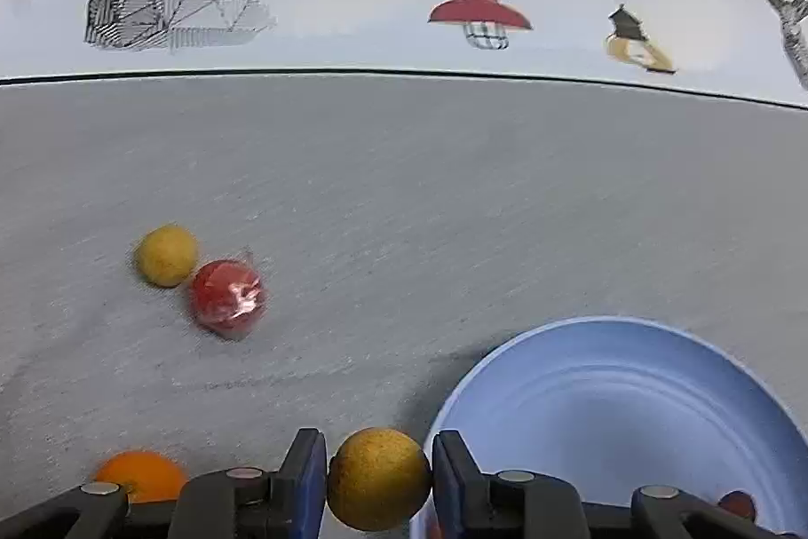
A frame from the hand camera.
To reach the red fruit at (227, 298), does the light blue bowl at (625, 403) need to go left or right, judging by the image?
[a] right
[b] left
Answer: b
Compared with the yellow fruit at (168, 254), is the small yellow-brown fruit at (378, 479) on the right or the left in the picture?
[a] right
[b] left
Answer: a
Hey, quick question: would the yellow fruit at (168, 254) be too wide for the gripper if the fingers open to 2.2 inches?
[a] Yes
[b] No
Answer: b
The red fruit at (227, 298) is staying where it is; to get the small yellow-brown fruit at (378, 479) there, must it go farther from the camera or closer to it?
[a] farther
[b] closer
Answer: a
Does sliding the small yellow-brown fruit at (378, 479) across to the light blue bowl at (625, 403) bring it closer to the camera or take it farther from the camera?
[a] farther
[b] closer
Answer: a
Camera-relative depth: does the small yellow-brown fruit at (378, 479) move closer or farther to get to the yellow fruit at (168, 254)?
[a] farther
[b] closer
Answer: a
